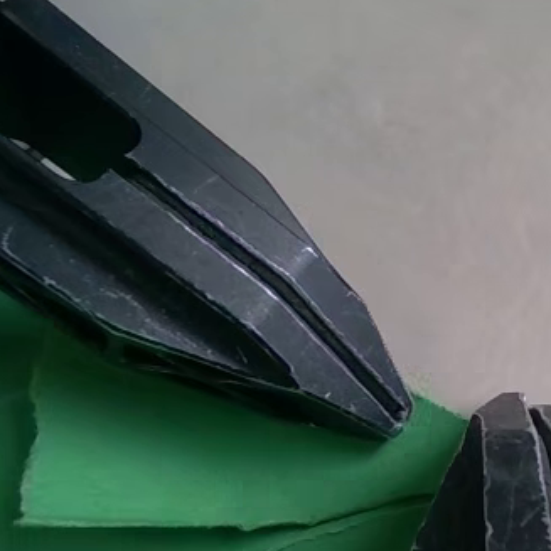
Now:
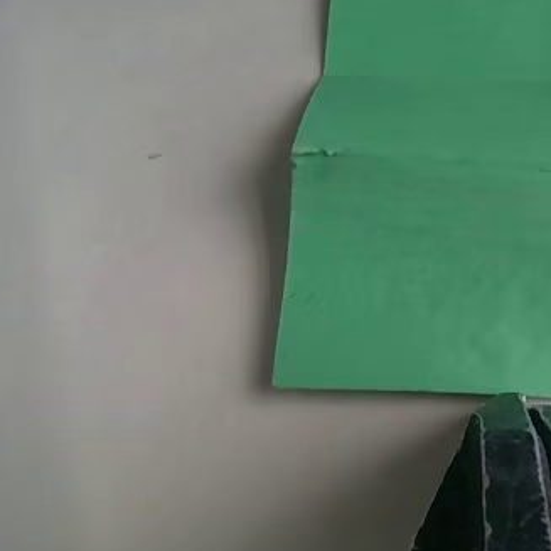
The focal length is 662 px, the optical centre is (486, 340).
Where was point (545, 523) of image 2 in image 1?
on the gripper
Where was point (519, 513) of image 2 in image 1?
on the gripper
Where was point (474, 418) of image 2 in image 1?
on the gripper
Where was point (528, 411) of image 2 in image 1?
on the gripper
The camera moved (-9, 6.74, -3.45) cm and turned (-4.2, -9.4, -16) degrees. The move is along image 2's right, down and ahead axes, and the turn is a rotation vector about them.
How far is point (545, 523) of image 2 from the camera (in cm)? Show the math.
Match in image 1: it moves with the camera, so can't triangulate
Depth by eye ~ 6.6 cm
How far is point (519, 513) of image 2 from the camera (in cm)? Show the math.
Match in image 1: it moves with the camera, so can't triangulate
Depth by eye ~ 6.6 cm
